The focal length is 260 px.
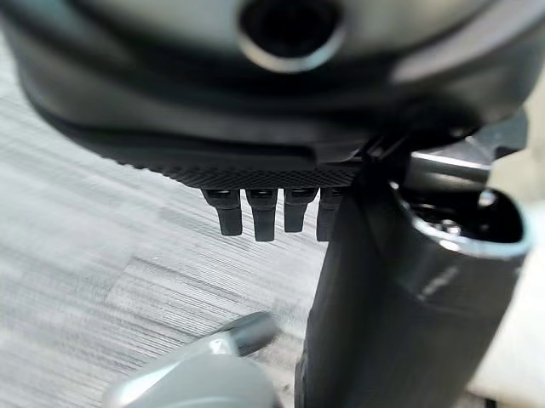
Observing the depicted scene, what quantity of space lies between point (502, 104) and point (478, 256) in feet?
0.12

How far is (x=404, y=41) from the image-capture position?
0.05m

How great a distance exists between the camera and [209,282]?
0.57m

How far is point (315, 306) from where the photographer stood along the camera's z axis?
102 millimetres

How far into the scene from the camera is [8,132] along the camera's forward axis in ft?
1.88

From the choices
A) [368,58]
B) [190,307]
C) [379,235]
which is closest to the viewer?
[368,58]

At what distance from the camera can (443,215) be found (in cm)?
6.9

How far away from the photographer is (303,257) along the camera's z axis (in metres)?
0.63

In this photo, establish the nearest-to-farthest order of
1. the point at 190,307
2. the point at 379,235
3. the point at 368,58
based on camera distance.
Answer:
the point at 368,58, the point at 379,235, the point at 190,307

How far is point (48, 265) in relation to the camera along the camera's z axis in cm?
52.2

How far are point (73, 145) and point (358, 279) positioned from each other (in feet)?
2.45

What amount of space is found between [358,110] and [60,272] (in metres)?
0.68

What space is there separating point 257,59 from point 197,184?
0.177 feet

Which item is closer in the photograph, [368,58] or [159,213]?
[368,58]

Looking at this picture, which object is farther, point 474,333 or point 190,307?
point 190,307

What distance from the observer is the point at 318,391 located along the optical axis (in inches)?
3.72

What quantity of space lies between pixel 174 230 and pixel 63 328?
27.3 centimetres

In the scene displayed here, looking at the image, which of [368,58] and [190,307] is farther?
[190,307]

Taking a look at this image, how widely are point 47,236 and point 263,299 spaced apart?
474 millimetres

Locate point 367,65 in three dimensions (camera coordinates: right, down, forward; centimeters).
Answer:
(1.6, -3.0, 5.1)

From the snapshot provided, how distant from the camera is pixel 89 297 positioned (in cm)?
52.1

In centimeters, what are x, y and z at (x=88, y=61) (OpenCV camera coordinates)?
(-3.6, -2.8, 4.7)

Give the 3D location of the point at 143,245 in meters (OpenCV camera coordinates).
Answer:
(-0.310, 0.070, 0.566)
